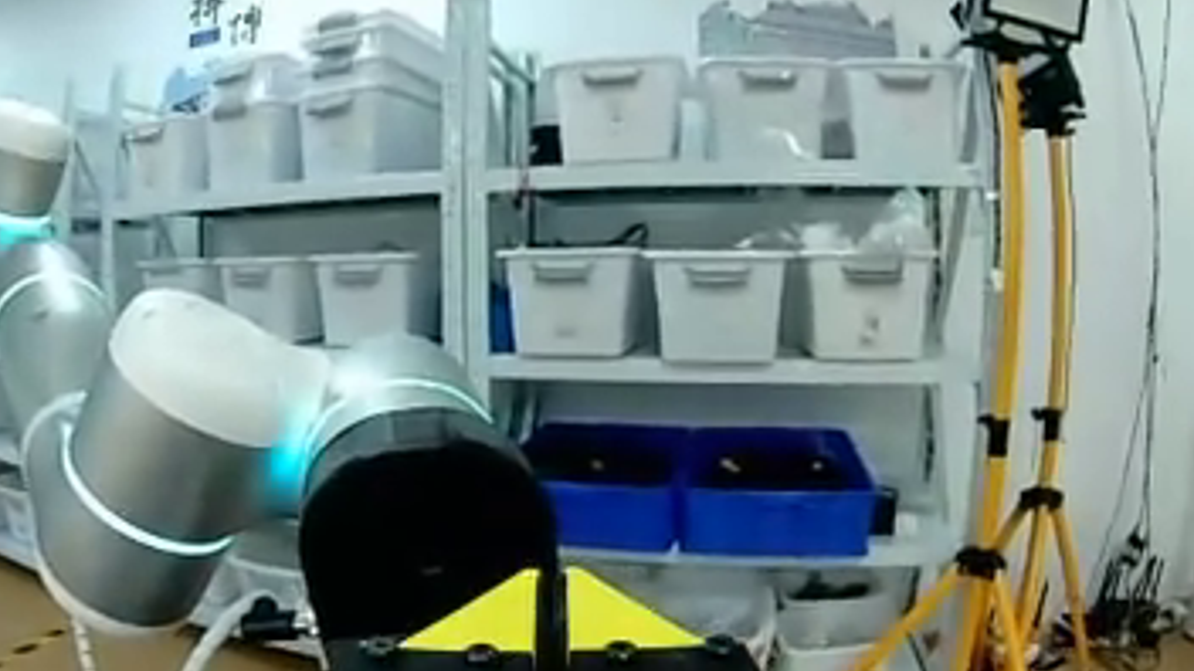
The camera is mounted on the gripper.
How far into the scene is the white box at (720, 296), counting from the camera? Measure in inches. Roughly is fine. 55 inches.
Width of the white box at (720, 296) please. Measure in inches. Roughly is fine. 10 inches.
